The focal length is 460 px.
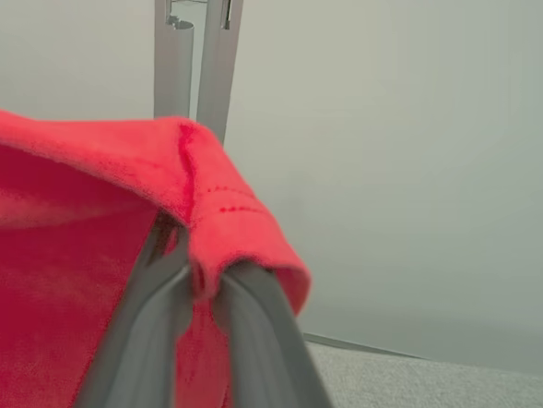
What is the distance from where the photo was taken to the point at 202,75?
0.440 meters

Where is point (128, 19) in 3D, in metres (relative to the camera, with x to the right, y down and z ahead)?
(-0.133, -0.173, 0.400)

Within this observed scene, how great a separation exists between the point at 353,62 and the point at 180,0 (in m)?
0.173

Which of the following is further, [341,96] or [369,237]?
[369,237]

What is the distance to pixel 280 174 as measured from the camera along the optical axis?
20.30 inches

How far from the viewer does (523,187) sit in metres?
0.539

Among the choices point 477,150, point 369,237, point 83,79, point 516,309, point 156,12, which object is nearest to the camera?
point 156,12

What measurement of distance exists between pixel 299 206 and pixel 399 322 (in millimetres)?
241

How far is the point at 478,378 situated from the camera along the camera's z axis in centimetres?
31.2

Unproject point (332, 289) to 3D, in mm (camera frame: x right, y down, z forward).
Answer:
(75, 109, 626)

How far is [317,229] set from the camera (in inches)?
22.23

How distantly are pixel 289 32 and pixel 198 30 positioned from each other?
0.277 feet

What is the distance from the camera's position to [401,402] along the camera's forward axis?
282mm

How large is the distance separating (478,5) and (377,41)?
0.086 metres

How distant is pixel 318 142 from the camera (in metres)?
0.494

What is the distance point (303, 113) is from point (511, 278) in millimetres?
346

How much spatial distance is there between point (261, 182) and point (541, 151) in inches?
11.23

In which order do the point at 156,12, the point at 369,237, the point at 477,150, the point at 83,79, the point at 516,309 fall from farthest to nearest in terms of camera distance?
the point at 516,309, the point at 369,237, the point at 477,150, the point at 83,79, the point at 156,12

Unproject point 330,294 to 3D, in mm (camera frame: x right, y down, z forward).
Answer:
(74, 117, 632)

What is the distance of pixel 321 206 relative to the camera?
1.786 feet

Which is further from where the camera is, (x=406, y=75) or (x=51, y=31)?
(x=406, y=75)

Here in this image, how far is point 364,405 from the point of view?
27.6 centimetres

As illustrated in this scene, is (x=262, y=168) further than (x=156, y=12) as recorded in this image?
Yes
